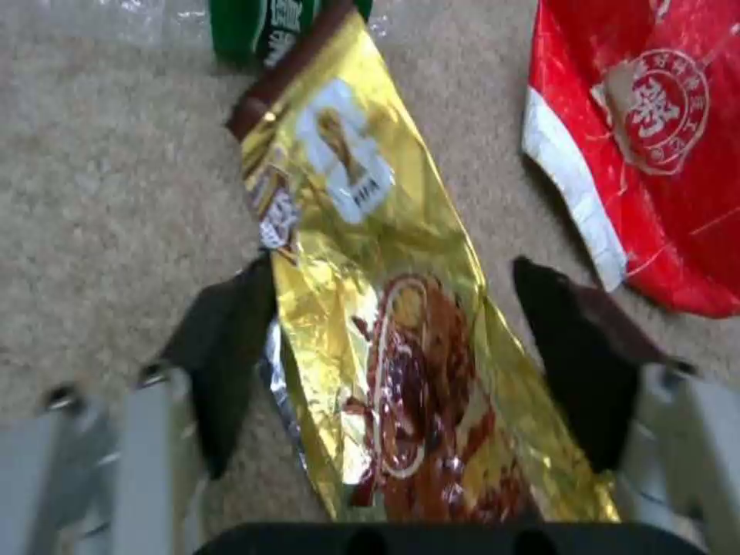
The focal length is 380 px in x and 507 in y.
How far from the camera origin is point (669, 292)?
0.652ft

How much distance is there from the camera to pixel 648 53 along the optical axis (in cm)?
17.8

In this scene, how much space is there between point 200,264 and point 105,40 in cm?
7.6

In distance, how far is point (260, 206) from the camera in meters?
0.138

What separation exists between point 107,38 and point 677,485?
0.651 ft

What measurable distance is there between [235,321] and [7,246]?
7.7 cm

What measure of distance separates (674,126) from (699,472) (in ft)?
0.527

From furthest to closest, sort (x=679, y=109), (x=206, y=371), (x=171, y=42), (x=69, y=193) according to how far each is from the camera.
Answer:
(x=679, y=109) → (x=171, y=42) → (x=69, y=193) → (x=206, y=371)

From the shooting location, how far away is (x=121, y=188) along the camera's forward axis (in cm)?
12.7

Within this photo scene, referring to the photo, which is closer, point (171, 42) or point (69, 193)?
point (69, 193)

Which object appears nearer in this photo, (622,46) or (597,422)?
(597,422)

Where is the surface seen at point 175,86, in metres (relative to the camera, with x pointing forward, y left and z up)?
(0.145, 0.076, 0.055)

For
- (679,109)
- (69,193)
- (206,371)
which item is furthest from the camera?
(679,109)

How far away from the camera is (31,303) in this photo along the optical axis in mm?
107

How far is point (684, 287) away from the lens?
19.8 centimetres

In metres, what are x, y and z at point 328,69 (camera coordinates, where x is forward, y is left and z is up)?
(0.138, 0.016, 0.057)

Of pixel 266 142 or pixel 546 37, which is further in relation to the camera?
pixel 546 37

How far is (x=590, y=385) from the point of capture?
0.100 m

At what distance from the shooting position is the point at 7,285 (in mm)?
108

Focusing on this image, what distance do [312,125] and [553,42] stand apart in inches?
5.80

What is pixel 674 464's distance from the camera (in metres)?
0.077

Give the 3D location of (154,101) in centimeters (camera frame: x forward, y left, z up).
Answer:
(14.1, 8.2, 5.0)

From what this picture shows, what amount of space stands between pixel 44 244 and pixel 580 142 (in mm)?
229
